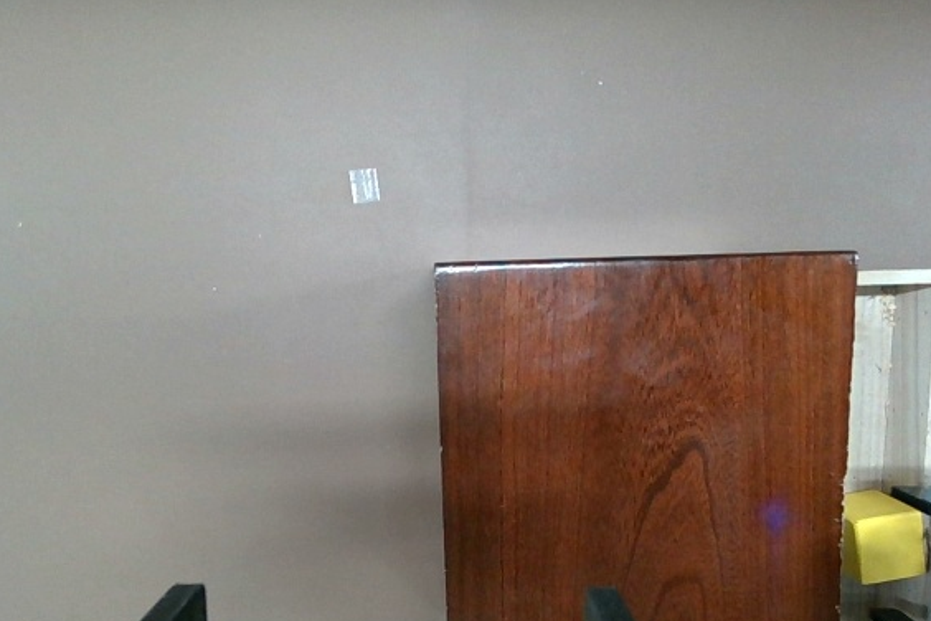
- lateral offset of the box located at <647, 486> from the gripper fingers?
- Right by 14.1 centimeters
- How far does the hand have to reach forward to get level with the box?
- 23.1 centimeters
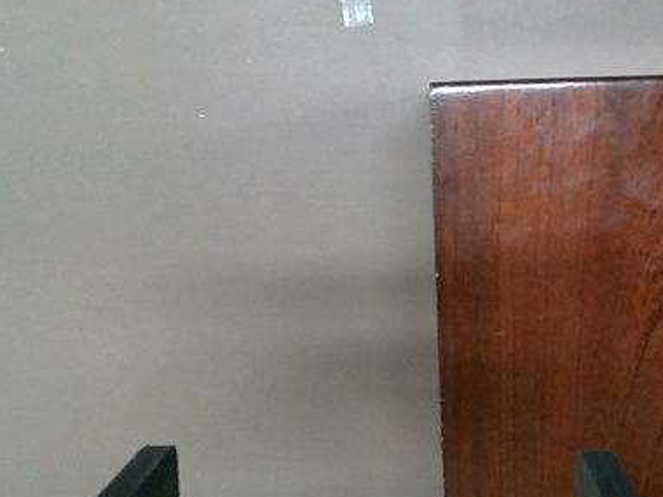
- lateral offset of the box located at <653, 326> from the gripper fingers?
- Right by 15.0 centimeters
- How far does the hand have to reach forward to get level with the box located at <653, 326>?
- 24.3 centimeters
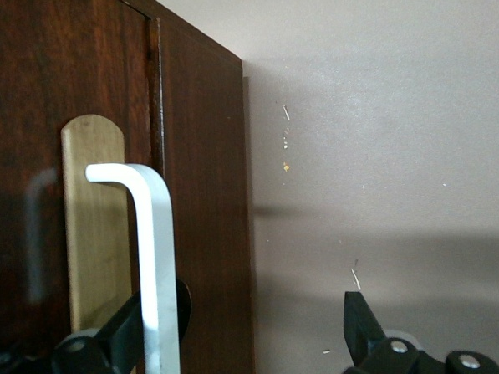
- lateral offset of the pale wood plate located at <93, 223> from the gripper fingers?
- Left by 6.2 centimeters
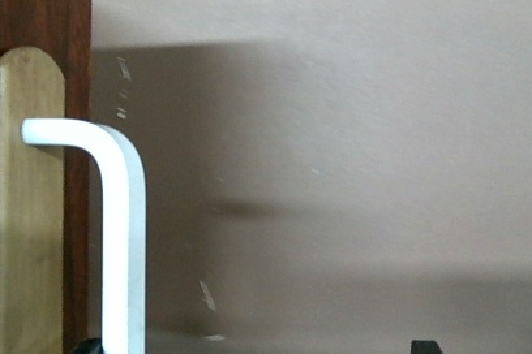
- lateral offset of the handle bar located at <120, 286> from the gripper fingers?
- Left by 3.8 centimeters
